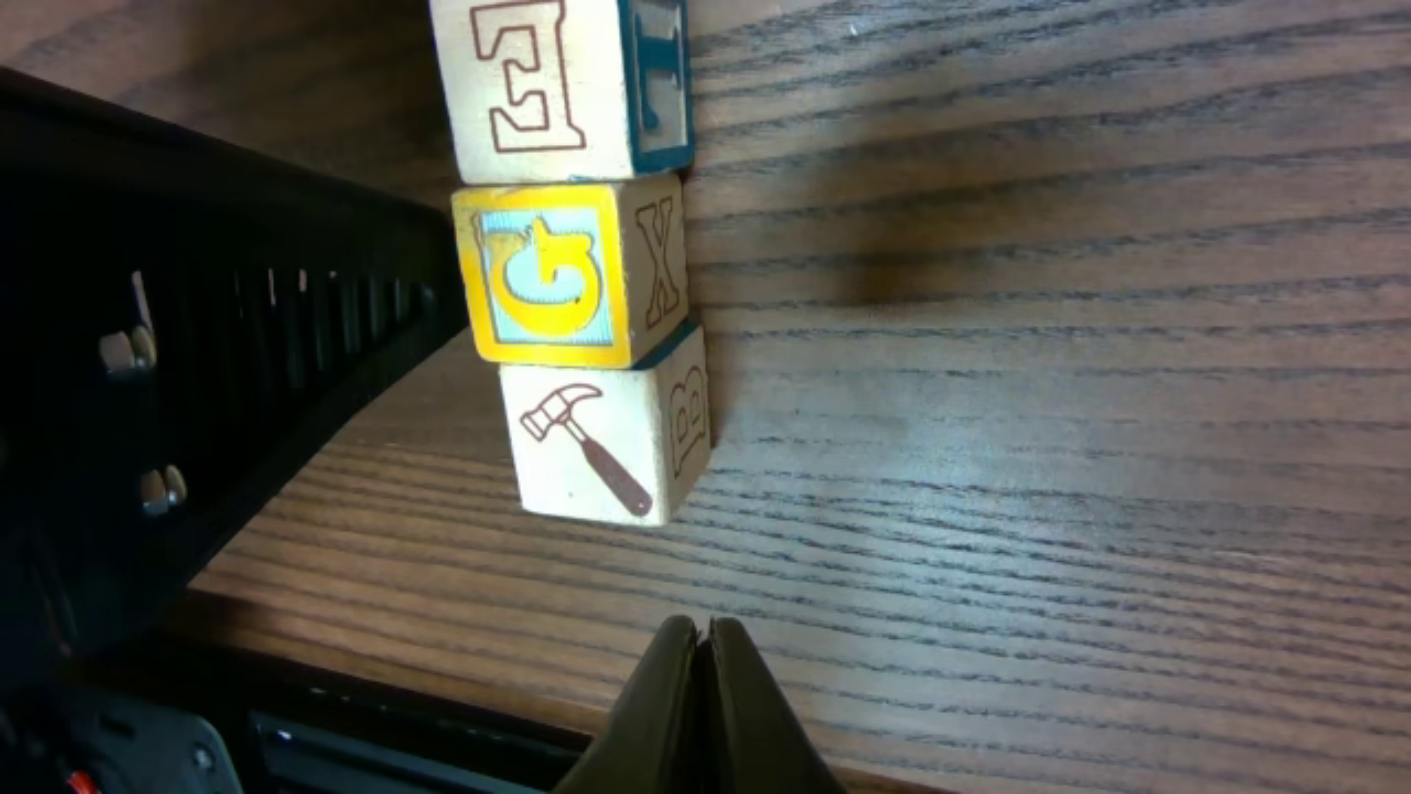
- Before I do anything, I need to know how wide the pale yellow block seen at 569,245 is. Measure in millimetres.
- 39 mm.
